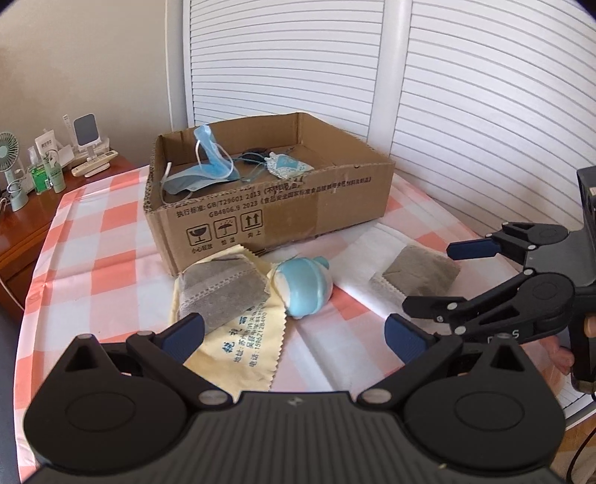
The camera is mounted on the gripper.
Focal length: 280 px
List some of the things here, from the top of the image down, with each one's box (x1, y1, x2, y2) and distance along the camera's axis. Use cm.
1. cardboard box: [144, 113, 394, 275]; 26.9 cm
2. blue face mask: [162, 125, 240, 195]; 32.8 cm
3. white remote control: [71, 150, 118, 177]; 53.9 cm
4. gray fabric pouch: [383, 245, 460, 296]; 24.7 cm
5. yellow paper packet: [170, 245, 286, 401]; 19.9 cm
6. gray fabric pouch: [178, 254, 269, 334]; 21.6 cm
7. light blue round toy: [274, 257, 333, 319]; 20.2 cm

